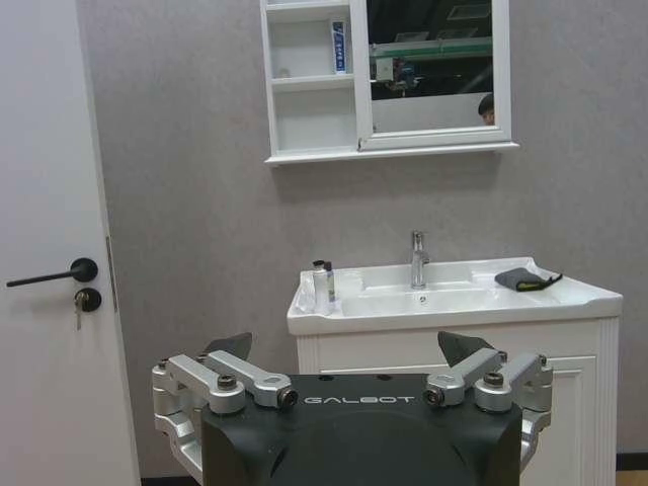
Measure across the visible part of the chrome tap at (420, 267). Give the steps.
Physical span ≈ 19.1 cm
Edge pixels: (420, 231), (420, 289)
Span in pixels = 289 - 231 = 58 px
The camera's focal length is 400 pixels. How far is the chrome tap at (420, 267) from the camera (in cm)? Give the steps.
Depth = focal length * physical span / span in pixels = 400 * 19.1 / 58 = 131.7 cm
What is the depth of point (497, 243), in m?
1.369
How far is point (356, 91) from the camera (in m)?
1.210
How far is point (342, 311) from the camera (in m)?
1.166
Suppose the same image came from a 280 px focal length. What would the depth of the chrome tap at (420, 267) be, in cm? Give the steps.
Depth = focal length * physical span / span in pixels = 280 * 19.1 / 58 = 92.2 cm
